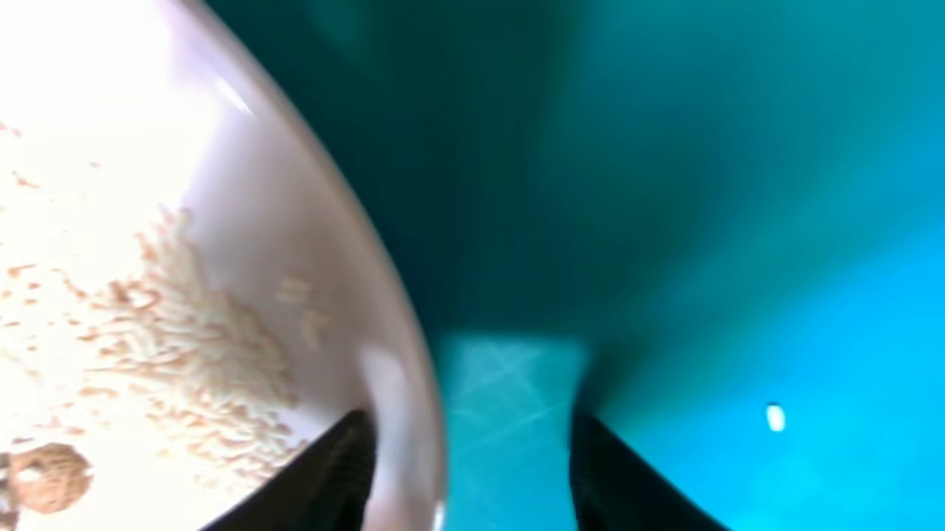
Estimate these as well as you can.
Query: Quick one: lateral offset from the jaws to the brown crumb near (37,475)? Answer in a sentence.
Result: The side-to-side move that centers the gripper on the brown crumb near (37,475) is 8.3 cm to the left.
